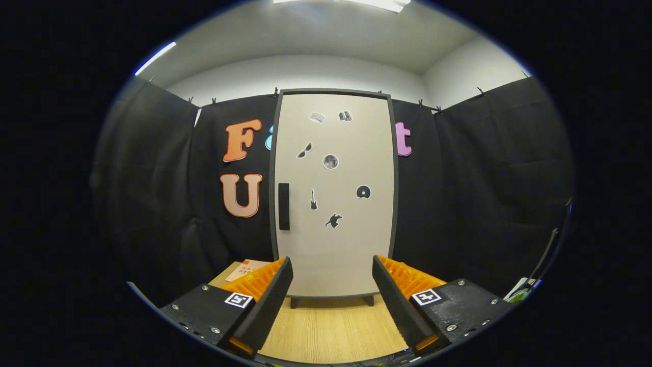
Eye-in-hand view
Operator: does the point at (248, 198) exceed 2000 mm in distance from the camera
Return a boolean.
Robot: False
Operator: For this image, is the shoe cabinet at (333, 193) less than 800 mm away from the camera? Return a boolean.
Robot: True
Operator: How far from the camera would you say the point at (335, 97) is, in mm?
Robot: Approx. 463 mm
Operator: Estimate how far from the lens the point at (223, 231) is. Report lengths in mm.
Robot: Approx. 1004 mm
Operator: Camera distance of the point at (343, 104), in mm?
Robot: Approx. 465 mm
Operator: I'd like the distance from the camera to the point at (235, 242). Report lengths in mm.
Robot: Approx. 1012 mm
